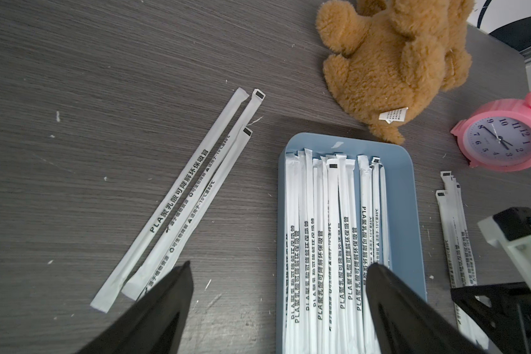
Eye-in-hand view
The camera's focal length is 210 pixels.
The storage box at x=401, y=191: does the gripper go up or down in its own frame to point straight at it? down
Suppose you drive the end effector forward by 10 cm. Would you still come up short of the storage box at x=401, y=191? yes
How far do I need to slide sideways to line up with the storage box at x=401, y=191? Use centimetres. 17.3 to the right
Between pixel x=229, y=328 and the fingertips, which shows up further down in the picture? pixel x=229, y=328
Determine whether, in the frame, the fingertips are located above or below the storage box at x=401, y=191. below
